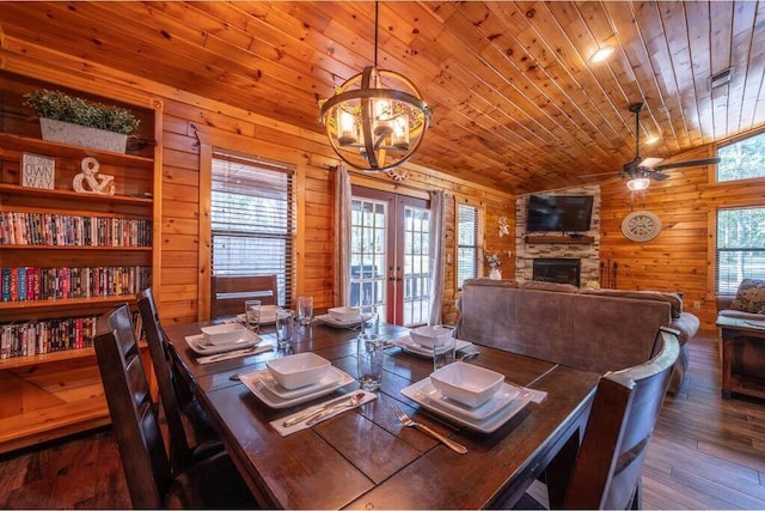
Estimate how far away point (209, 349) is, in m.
1.531
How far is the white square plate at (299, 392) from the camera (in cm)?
106.2
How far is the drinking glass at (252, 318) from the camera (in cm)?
183.0
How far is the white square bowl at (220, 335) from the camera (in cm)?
155.4
